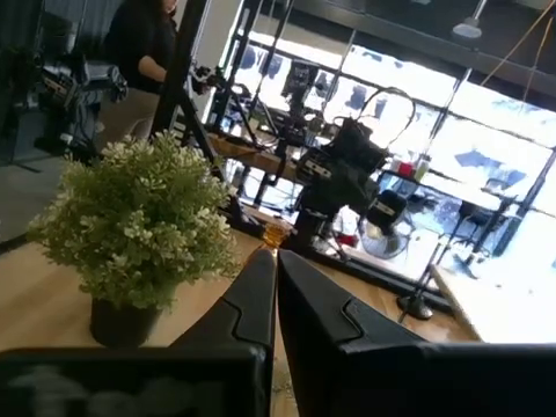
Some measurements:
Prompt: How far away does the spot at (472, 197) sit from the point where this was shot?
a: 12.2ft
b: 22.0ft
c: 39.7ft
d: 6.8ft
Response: a: 12.2ft

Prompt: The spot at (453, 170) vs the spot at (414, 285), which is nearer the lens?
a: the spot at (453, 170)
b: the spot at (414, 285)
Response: b: the spot at (414, 285)

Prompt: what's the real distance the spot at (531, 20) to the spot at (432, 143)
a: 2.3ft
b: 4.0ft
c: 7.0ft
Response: b: 4.0ft

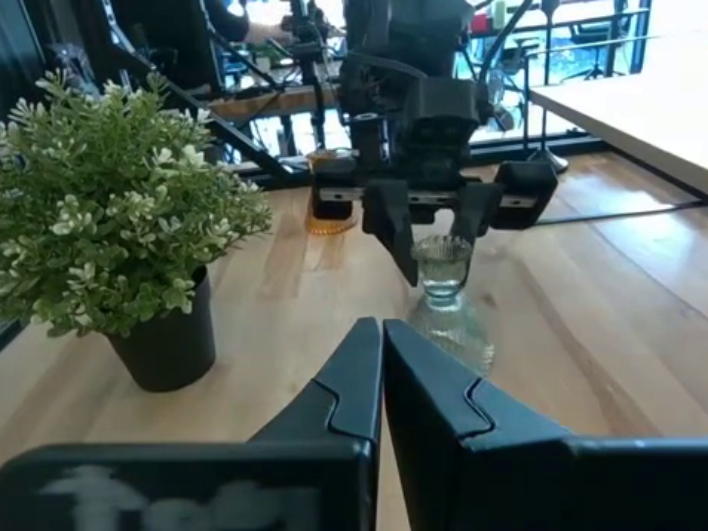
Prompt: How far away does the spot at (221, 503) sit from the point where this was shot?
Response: 0.1ft.

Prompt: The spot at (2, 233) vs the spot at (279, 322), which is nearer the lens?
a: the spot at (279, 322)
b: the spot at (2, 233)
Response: b: the spot at (2, 233)

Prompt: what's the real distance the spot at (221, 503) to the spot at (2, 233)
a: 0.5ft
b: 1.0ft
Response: b: 1.0ft

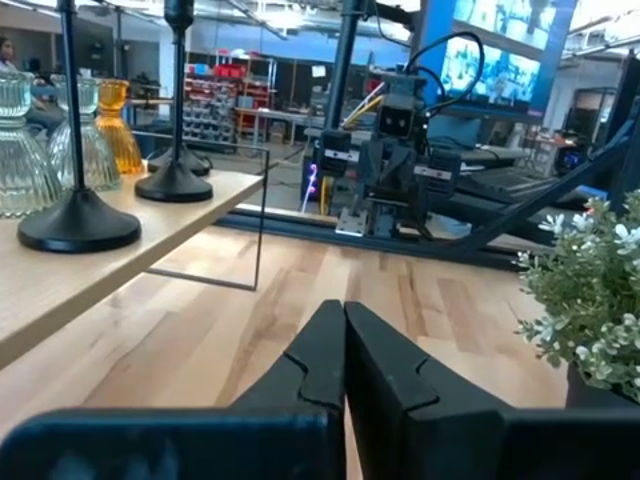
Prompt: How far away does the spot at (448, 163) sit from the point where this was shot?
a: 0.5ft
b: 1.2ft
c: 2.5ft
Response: c: 2.5ft

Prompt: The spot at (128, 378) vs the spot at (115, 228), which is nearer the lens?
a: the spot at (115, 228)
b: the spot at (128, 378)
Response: a: the spot at (115, 228)

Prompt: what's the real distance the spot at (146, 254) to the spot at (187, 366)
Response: 0.5ft.

